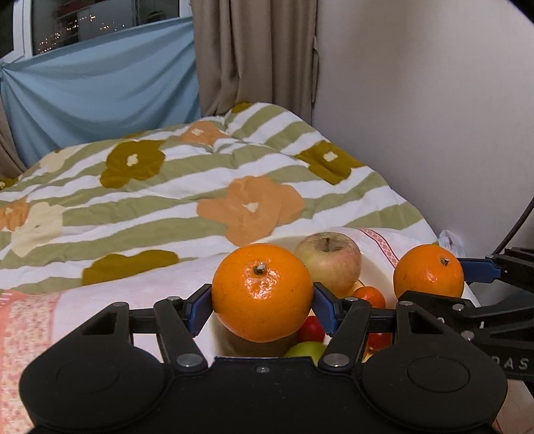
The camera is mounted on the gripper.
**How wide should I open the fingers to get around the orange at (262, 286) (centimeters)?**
~5.6 cm

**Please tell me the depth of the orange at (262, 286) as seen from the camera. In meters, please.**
~0.125 m

